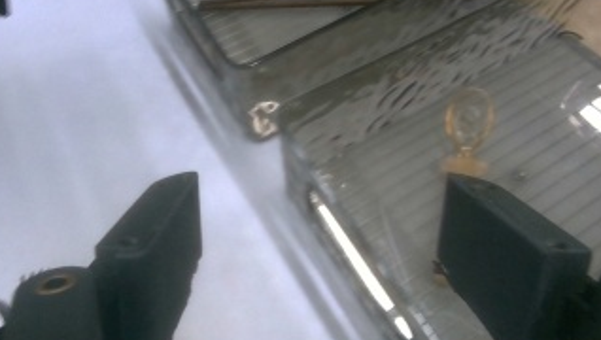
Which is the closer of the two, the spot at pixel <212, 191> or the spot at pixel <116, 42>? the spot at pixel <212, 191>
From the camera's viewpoint, is the spot at pixel <435, 59> closer in than the spot at pixel <567, 29>? yes
What distance separates the spot at pixel <367, 320> from the camera? 22.4 centimeters
How far into the scene is the spot at pixel <216, 82>, counting from the camera? 28.5 centimeters
The spot at pixel <303, 29> is how far from the camera? 33.0 centimeters
